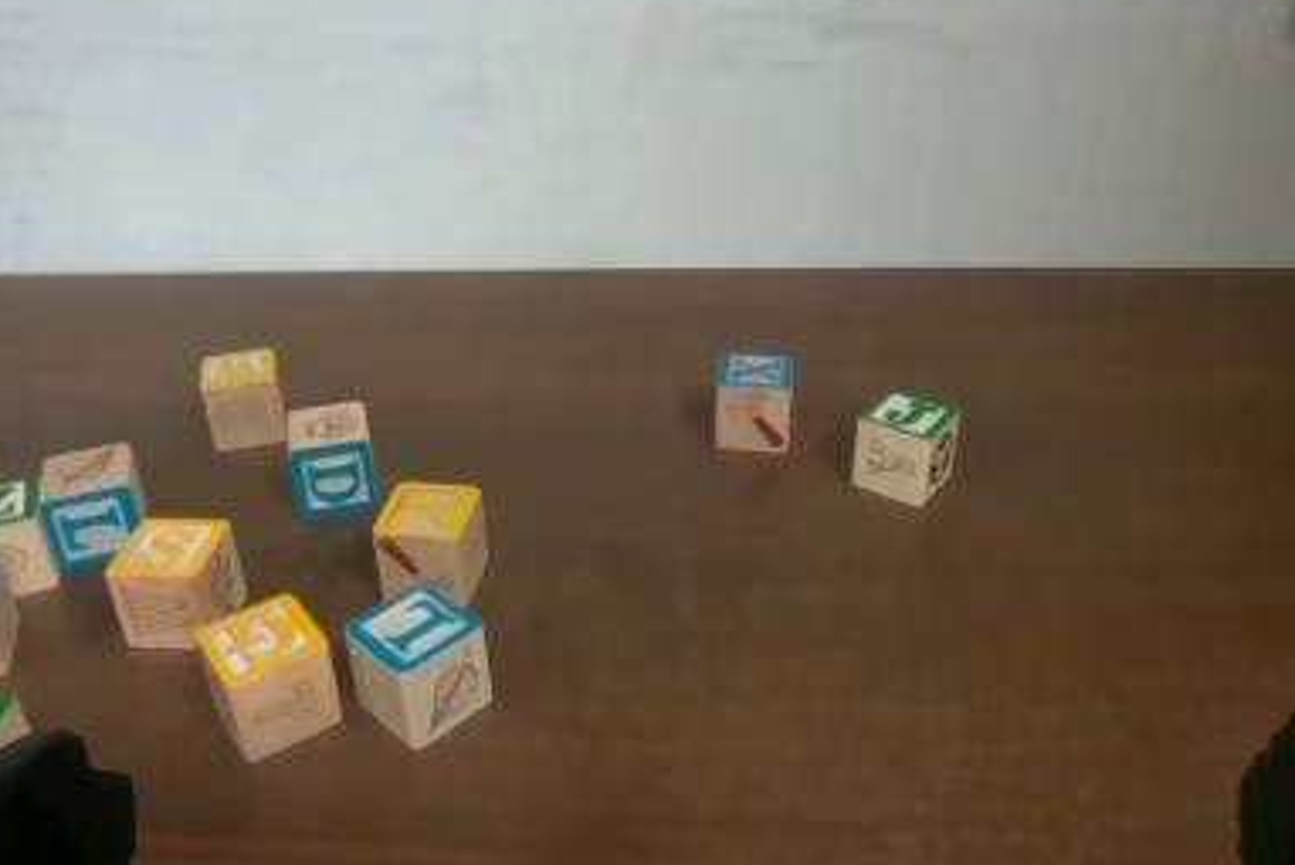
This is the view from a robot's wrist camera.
Should a centred tool travel away from or towards the right side of the frame to grab the wooden cube at [422, 669]? Away from
For a grab at the centre of this view, which way would the grab be too far relative to the wooden cube at [422, 669], left or right? Right
Hooking the plain-faced cube at [272, 659] and towing it leftward across the picture would take it which way, away from the centre or toward the centre? Away from the centre
If the photo were rotated a quarter turn counterclockwise, would the yellow-faced cube at [174, 571] end up nearer the bottom or top? Bottom
